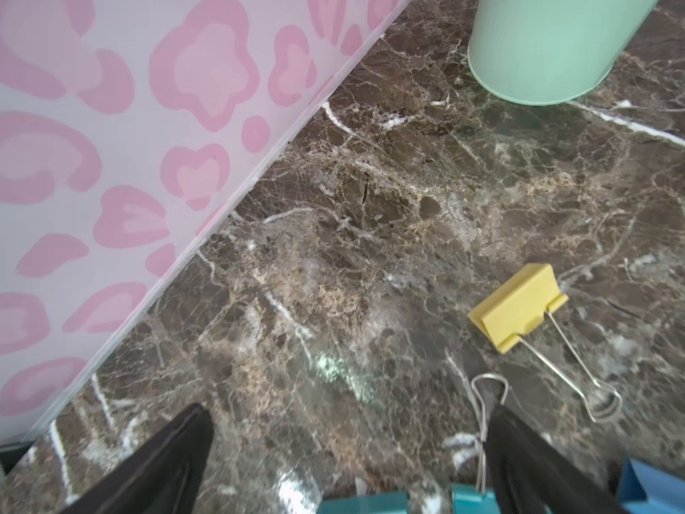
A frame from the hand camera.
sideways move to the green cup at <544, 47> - 122 millimetres to the right.
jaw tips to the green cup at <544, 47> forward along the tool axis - 148 millimetres.
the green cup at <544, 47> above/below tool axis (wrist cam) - 116 millimetres up.
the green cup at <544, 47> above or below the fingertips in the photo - Above.
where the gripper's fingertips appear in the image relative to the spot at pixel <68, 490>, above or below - Above.
